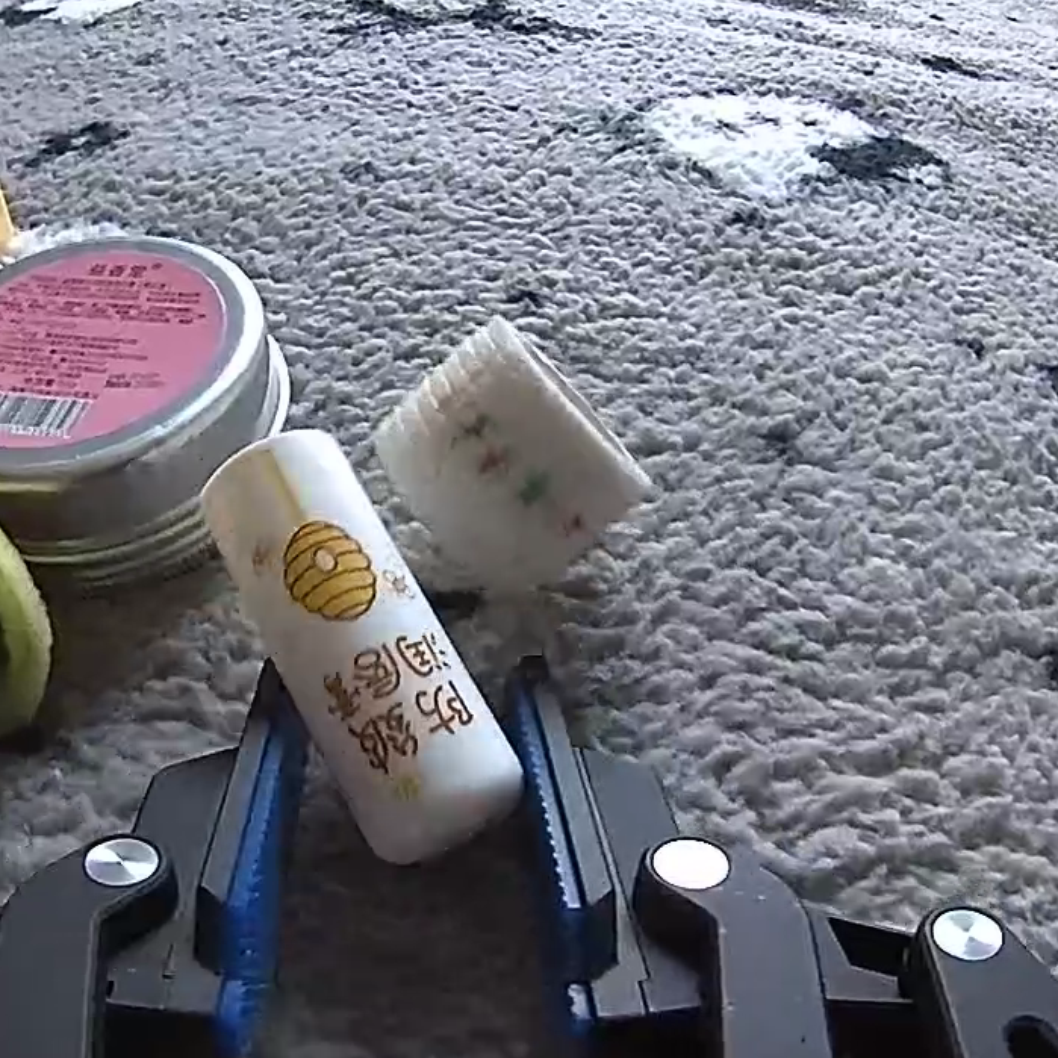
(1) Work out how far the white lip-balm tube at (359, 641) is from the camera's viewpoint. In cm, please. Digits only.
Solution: 10.4
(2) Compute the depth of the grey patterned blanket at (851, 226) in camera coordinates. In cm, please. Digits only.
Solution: 21.0
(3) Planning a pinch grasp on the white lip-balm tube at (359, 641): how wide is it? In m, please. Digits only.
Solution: 0.020
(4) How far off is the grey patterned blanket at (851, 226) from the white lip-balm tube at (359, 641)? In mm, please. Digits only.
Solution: 179
